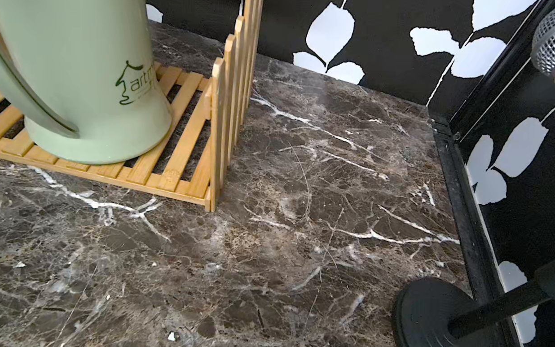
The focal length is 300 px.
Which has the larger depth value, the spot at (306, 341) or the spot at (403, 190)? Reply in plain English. Checking the spot at (306, 341) against the spot at (403, 190), the farther from the camera turns out to be the spot at (403, 190).
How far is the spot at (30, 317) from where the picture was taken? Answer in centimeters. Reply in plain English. The depth of the spot at (30, 317) is 25.2 cm.
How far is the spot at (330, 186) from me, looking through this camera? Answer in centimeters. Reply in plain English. The spot at (330, 186) sits 40.5 cm from the camera.
